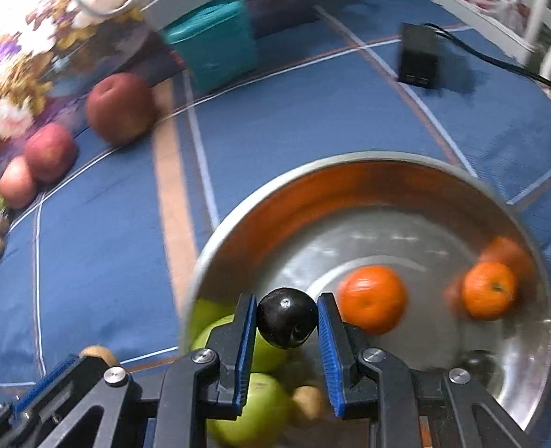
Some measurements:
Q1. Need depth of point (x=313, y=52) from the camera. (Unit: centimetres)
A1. 27.4 cm

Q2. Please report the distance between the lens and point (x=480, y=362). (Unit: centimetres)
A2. 11.9 cm

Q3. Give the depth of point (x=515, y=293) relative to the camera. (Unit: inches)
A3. 4.8 in

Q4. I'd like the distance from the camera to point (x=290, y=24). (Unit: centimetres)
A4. 30.3 cm

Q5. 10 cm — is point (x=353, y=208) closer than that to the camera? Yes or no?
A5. no

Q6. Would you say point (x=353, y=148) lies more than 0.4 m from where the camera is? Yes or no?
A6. no

